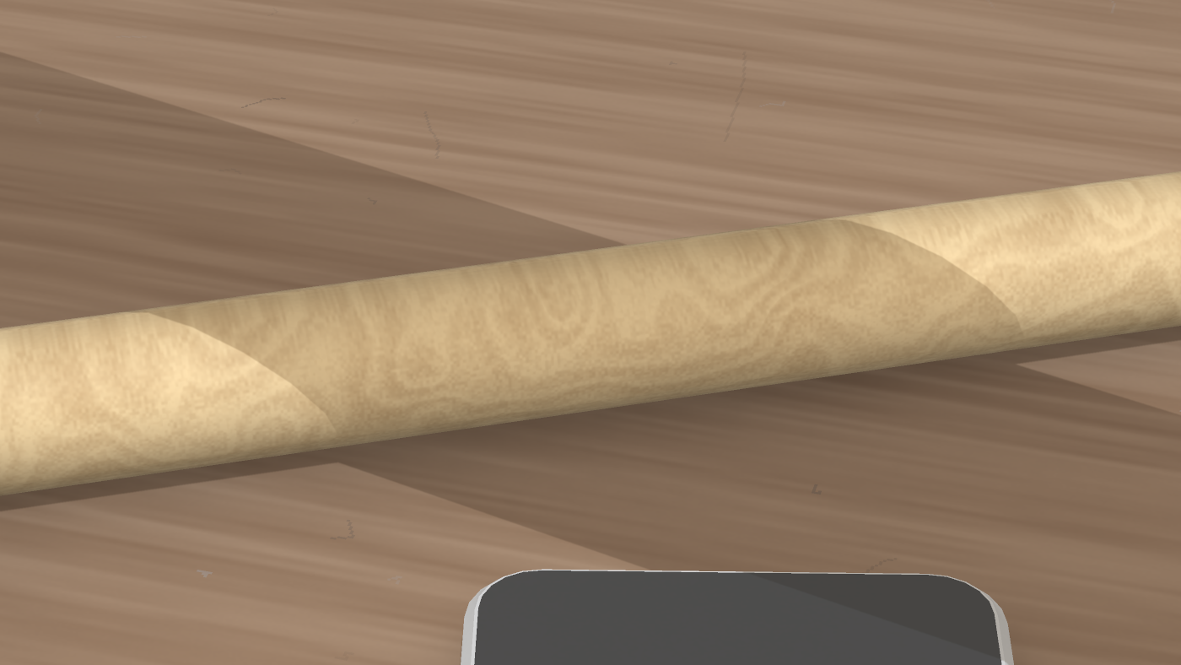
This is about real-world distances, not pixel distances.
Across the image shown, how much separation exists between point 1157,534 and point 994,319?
0.150 ft

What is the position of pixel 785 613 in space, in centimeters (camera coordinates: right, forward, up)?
(2.7, 44.0, -3.9)

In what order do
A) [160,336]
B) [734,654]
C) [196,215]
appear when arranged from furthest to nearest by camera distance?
[196,215] > [160,336] > [734,654]

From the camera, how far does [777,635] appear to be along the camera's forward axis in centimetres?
43.6

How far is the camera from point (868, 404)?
498 millimetres

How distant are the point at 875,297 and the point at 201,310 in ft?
0.341

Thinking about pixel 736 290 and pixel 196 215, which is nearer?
pixel 736 290

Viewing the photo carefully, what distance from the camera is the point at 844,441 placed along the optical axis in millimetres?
490

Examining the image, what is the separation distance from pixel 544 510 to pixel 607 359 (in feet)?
0.084

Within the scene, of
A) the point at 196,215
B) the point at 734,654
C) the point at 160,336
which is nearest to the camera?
the point at 734,654

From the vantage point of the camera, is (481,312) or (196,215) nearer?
(481,312)

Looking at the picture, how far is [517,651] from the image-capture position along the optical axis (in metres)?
0.433

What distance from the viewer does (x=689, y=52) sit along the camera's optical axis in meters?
0.595

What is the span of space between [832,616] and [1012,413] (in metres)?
0.071

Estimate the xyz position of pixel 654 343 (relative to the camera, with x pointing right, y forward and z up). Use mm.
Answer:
(10, 482, -2)

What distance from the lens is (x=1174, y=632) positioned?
1.479 feet

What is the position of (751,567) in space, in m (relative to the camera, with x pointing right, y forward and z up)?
(0.024, 0.463, -0.035)

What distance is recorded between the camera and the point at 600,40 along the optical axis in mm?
599

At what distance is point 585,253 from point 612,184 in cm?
6.7

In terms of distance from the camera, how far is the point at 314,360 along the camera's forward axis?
470 mm

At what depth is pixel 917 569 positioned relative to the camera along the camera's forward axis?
0.463 m

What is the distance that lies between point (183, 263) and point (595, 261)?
0.084 metres
